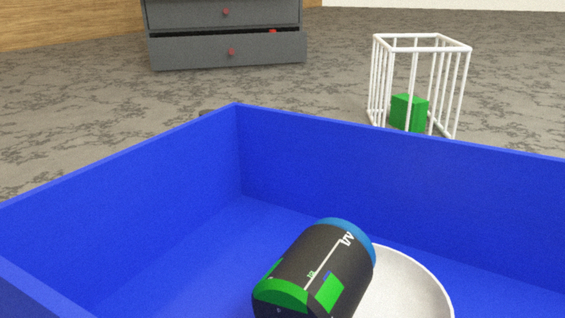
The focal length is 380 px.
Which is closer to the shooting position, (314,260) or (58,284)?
(314,260)

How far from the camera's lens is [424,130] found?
0.939 m

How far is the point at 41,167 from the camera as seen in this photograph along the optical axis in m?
0.796

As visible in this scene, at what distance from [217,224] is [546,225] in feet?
1.431

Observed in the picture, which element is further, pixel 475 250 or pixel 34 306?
pixel 475 250

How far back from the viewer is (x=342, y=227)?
0.366m

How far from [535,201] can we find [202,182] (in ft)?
1.423

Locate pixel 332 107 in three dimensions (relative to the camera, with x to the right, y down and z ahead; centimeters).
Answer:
(14.8, -15.3, 112.5)

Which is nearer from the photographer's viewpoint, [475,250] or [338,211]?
[475,250]

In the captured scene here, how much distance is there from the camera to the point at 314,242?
1.119 ft

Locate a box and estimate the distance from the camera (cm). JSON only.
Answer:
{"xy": [415, 114], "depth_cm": 90.4}

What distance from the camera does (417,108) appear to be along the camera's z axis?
35.39 inches

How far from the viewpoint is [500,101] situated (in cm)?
114.6

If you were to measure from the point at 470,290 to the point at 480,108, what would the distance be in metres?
0.784

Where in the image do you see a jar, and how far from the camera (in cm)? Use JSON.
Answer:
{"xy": [318, 274], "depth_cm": 30.7}

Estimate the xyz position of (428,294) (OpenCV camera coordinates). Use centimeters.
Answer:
(16.0, 14.9, 41.4)

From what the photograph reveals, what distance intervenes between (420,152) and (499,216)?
119mm

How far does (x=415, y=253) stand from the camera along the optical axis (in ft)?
1.717

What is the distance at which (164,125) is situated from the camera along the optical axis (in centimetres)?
101.4
